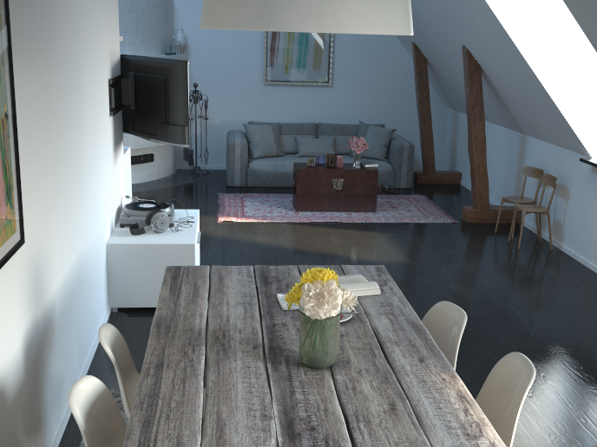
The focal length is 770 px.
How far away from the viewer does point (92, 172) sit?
476 cm

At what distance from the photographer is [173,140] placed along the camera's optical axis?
5.76 meters

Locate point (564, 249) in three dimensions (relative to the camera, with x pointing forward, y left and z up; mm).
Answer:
(7333, -2545, -254)

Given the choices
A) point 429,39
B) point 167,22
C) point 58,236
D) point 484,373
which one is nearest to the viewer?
point 58,236

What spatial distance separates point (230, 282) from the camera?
3682 mm

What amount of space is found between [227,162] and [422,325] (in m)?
6.92

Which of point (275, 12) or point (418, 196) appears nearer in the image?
point (275, 12)

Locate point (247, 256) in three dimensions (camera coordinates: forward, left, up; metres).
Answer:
(6.88, 0.45, -0.30)

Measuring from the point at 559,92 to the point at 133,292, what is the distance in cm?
397

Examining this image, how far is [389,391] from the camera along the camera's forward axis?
2587 millimetres

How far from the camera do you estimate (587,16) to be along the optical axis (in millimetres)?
4881

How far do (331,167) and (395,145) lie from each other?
1.69 m

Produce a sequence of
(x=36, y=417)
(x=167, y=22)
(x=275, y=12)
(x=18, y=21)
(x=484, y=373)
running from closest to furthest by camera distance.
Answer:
(x=275, y=12)
(x=18, y=21)
(x=36, y=417)
(x=484, y=373)
(x=167, y=22)

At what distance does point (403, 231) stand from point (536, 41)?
7.64 ft

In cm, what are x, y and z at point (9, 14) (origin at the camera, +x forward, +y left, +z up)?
(280, 104, 75)

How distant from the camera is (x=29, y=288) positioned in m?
3.18

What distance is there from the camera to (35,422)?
326 centimetres

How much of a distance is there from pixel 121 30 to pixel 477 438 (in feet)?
27.1

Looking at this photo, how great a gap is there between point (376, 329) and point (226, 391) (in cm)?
83

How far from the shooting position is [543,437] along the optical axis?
3.87 metres

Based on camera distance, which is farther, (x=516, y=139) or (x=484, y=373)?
(x=516, y=139)

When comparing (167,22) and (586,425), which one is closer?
(586,425)

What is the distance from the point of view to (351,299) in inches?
106
